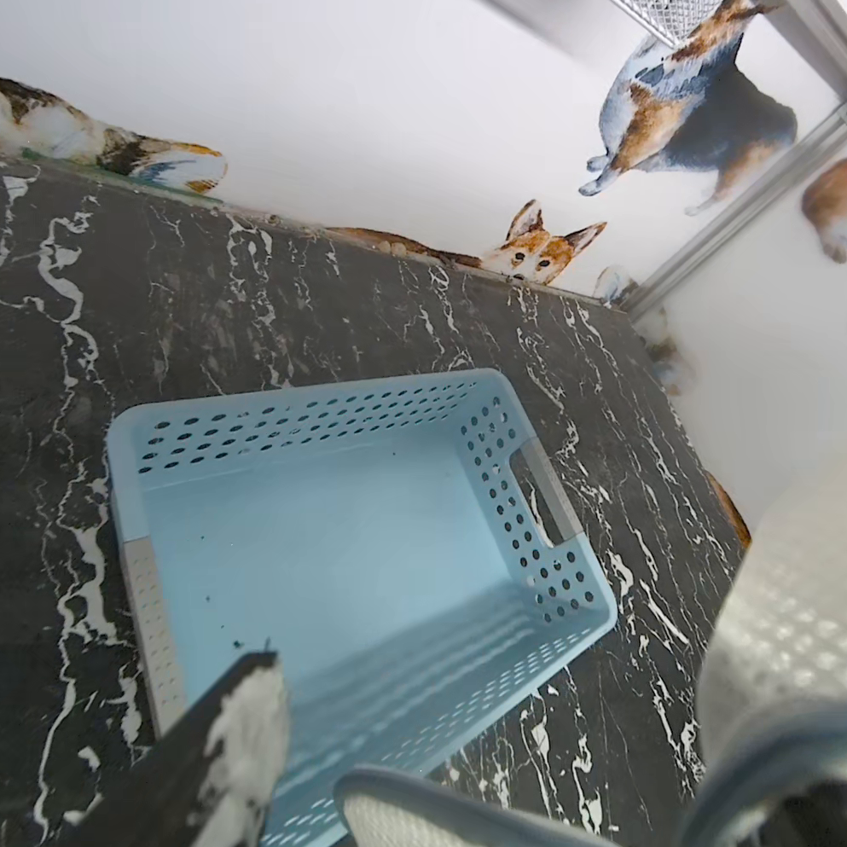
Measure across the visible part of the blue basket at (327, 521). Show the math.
Real size ≈ 29.8 cm
Edges: (144, 675), (553, 472)
Size in the image = √((553 − 144)² + (675 − 472)²) = 457 px
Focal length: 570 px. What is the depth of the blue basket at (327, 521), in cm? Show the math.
Distance from the camera = focal length × real size / size in the image = 570 × 29.8 / 457 = 37.2 cm
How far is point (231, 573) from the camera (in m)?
0.35
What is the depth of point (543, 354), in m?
0.70
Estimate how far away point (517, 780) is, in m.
0.40
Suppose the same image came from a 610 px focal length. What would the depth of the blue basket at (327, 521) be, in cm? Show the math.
Distance from the camera = focal length × real size / size in the image = 610 × 29.8 / 457 = 39.8 cm
